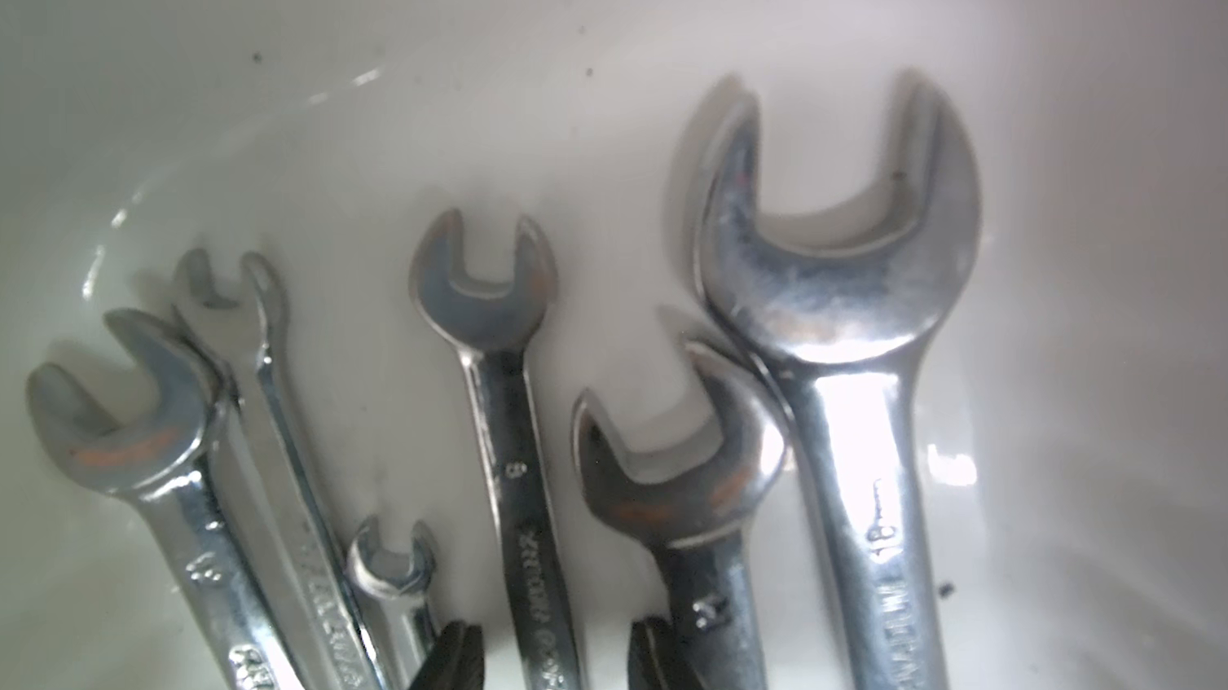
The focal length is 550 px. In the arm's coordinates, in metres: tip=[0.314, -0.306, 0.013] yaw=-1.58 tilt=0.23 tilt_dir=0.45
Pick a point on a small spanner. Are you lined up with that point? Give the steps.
Small spanner: pixel (684, 513)
Going straight down, the gripper lands at: (561, 645)
Offset right in the image ≈ 0.019 m
Offset up in the image ≈ 0.030 m
Image right, in the arm's axes = (cos(yaw), sin(yaw)) = (cos(-1.58), sin(-1.58)) = (-0.009, -1.000)
Image up, in the arm's axes = (-sin(yaw), cos(yaw)) = (1.000, -0.009)
Move = offset right * image right + offset up * image up = 0.019 * (-0.009, -1.000) + 0.030 * (1.000, -0.009) = (0.030, -0.019) m
Goal = tip + move = (0.314, -0.306) + (0.030, -0.019) = (0.344, -0.325) m
Length of the move = sqrt(0.030^2 + (-0.019)^2) = 0.036 m
Lined up (within 0.02 m)? 0.036 >= 0.02, so no
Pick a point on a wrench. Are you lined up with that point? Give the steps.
Wrench: pixel (141, 462)
Going straight down, the gripper lands at: (561, 645)
Offset right in the image ≈ -0.065 m
Offset up in the image ≈ 0.033 m
Image right, in the arm's axes = (cos(yaw), sin(yaw)) = (cos(-1.58), sin(-1.58)) = (-0.009, -1.000)
Image up, in the arm's axes = (-sin(yaw), cos(yaw)) = (1.000, -0.009)
Move = offset right * image right + offset up * image up = -0.065 * (-0.009, -1.000) + 0.033 * (1.000, -0.009) = (0.034, 0.065) m
Goal = tip + move = (0.314, -0.306) + (0.034, 0.065) = (0.348, -0.241) m
Length of the move = sqrt(0.034^2 + 0.065^2) = 0.073 m
Lined up (within 0.02 m)? 0.073 >= 0.02, so no
